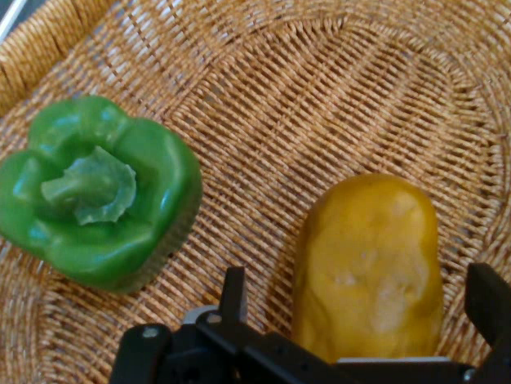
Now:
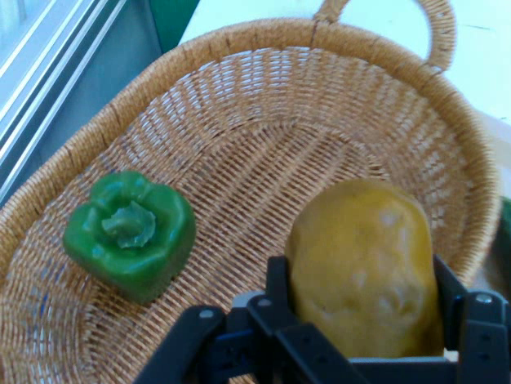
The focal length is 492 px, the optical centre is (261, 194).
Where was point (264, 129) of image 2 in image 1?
[298, 32]
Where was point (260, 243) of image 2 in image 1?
[296, 203]
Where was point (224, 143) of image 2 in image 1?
[240, 53]
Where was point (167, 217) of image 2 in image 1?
[155, 174]
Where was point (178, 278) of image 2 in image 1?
[178, 254]
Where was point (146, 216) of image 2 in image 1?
[121, 172]
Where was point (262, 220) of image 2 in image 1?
[298, 168]
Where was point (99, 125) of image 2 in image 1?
[48, 22]
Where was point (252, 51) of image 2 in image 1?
out of view
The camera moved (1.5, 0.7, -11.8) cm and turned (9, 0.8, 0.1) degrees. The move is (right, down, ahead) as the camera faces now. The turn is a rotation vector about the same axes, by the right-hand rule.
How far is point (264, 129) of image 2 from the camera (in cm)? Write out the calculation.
Same point in image 1: (298, 32)
Lens distortion: small
Corrected for the turn = (298, 32) rotated by (-9, -0.8, -0.1) degrees = (290, 114)
Disparity in x = 290 - 264 = 26 px
Pixels from centre = 290 - 261 = 29 px
Depth = (focal length × move right - pixels from centre × move ahead) / disparity = (492 × 1.5 - 29 × (-11.8)) / 26 = (738 - (-342.2)) / 26 = 1080.2 / 26 = 41.5 cm
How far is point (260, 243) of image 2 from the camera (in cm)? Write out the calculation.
Same point in image 1: (296, 203)
Lens distortion: small
Corrected for the turn = (296, 203) rotated by (-9, -0.8, -0.1) degrees = (290, 281)
Disparity in y = 281 - 243 = 38 px
Pixels from centre = 281 - 194 = 87 px
Depth = (focal length × move down - pixels from centre × move ahead) / disparity = (492 × 0.7 - 87 × (-11.8)) / 38 = (344.4 - (-1026.6)) / 38 = 1371 / 38 = 36.1 cm
